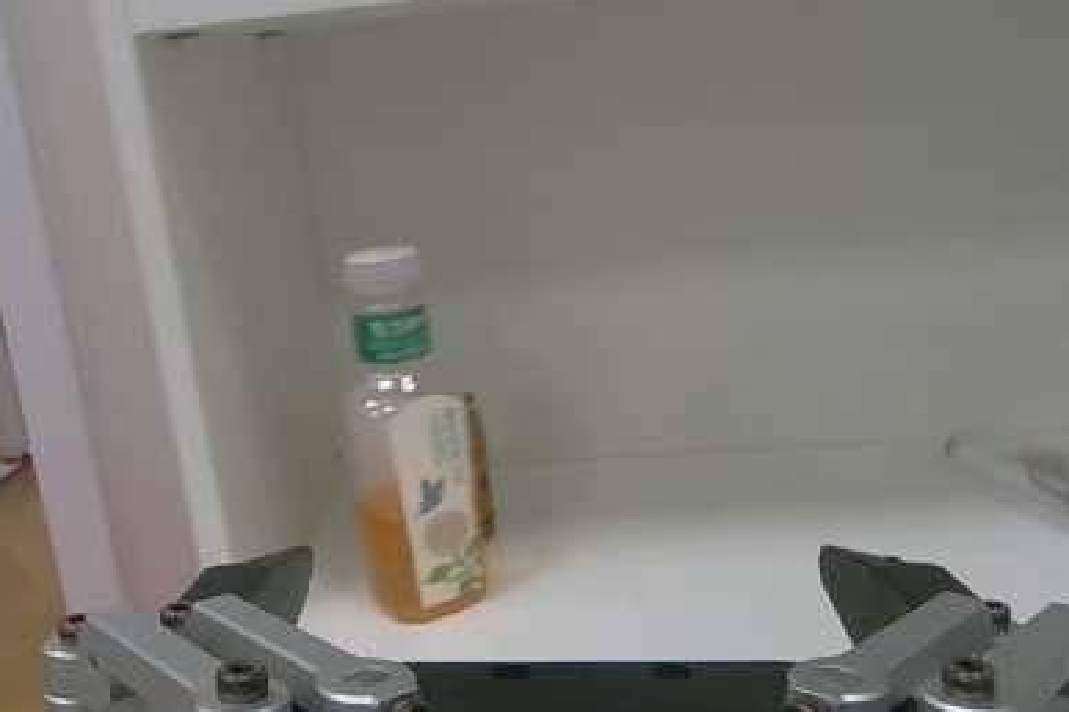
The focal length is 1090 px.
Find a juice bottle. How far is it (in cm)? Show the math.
Pixel: (418, 476)
Opposite edges: (386, 246), (439, 618)
Size in the image = √((439 − 386)² + (618 − 246)²) = 376 px
Real size ≈ 20.5 cm
Depth = focal length × real size / size in the image = 1090 × 20.5 / 376 = 59.4 cm
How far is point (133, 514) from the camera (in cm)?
87.2
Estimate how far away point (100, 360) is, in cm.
84.0
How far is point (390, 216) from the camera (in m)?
0.774
